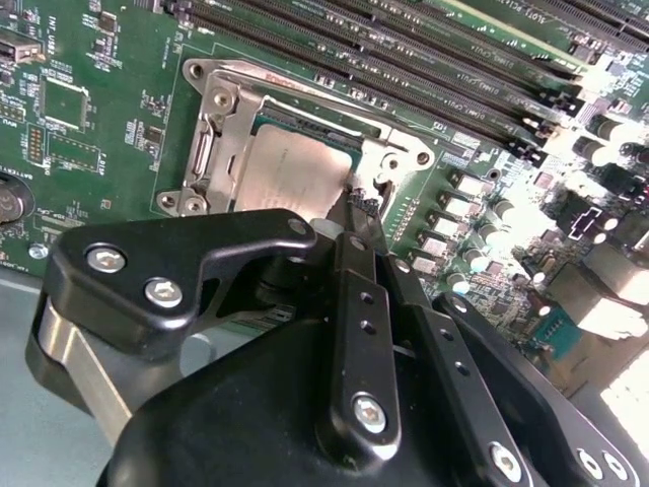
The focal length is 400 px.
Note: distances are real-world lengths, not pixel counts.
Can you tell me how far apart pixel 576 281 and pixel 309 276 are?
14.0 centimetres

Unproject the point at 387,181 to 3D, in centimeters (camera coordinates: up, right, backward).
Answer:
(2.5, 2.7, -16.6)

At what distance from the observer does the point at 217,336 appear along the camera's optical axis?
20.8 cm

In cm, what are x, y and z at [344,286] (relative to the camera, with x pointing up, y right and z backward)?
(-1.1, 0.5, -9.4)

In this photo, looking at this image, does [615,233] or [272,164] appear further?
[615,233]

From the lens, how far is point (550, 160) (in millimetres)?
147

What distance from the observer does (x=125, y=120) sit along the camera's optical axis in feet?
0.51

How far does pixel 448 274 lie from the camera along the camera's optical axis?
19.4 cm

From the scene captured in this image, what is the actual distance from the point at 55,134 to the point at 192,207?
0.06 m

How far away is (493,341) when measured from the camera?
10.7 cm

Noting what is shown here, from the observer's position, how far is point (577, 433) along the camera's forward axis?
0.277 ft

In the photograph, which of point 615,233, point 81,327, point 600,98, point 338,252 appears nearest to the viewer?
point 81,327

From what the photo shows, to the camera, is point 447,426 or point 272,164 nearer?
point 447,426

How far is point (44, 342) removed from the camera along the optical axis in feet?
0.24

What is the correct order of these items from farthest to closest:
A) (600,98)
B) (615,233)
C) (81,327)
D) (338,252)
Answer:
(615,233) > (600,98) > (338,252) > (81,327)

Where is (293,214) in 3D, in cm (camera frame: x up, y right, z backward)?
(0.8, -0.9, -11.7)

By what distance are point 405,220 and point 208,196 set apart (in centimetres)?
8.5

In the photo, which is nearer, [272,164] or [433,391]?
[433,391]

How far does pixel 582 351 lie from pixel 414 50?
0.542 feet

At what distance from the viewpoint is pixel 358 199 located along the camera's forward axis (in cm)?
15.3

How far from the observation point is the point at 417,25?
0.450ft

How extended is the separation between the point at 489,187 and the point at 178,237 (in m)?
0.14

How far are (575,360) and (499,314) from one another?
42 mm
